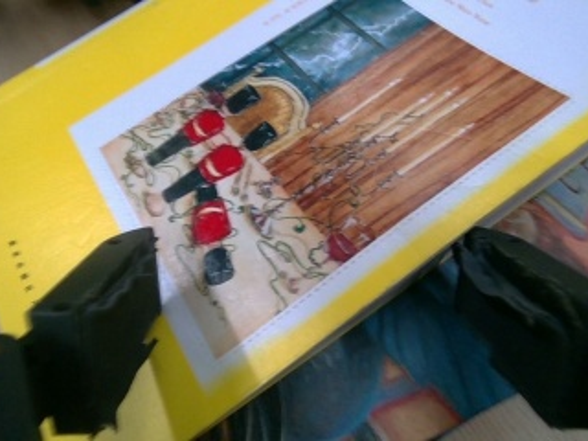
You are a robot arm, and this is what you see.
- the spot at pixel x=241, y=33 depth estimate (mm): 142
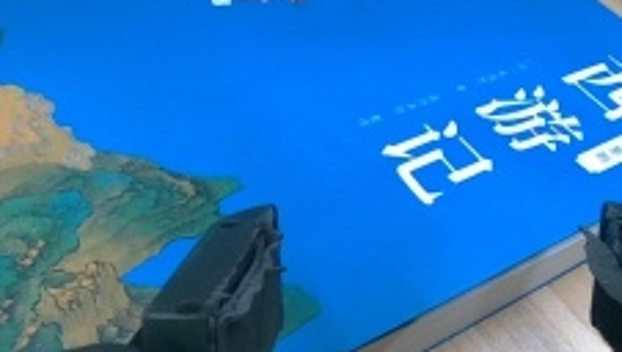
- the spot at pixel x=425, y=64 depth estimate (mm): 178
